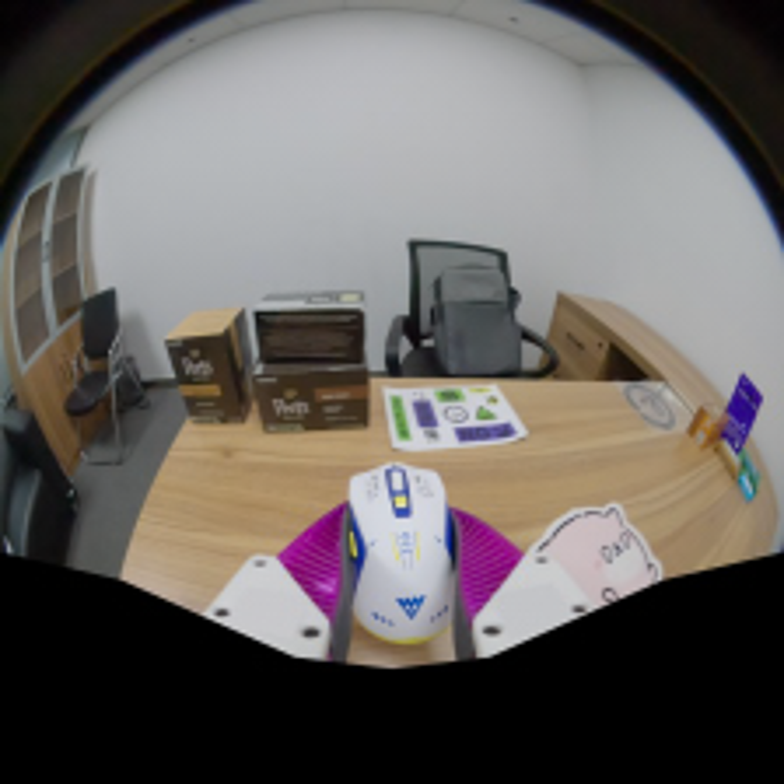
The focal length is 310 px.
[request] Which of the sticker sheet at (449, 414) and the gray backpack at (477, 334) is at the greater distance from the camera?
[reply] gray backpack
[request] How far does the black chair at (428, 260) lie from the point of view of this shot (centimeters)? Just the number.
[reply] 112.4
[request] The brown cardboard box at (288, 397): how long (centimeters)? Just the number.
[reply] 14.6
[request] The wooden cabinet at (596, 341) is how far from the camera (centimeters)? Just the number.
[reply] 100.2
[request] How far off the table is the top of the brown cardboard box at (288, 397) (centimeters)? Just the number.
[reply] 9.7
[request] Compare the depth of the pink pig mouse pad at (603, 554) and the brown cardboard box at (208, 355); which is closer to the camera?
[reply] pink pig mouse pad
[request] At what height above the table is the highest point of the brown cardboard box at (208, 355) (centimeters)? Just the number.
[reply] 14.9
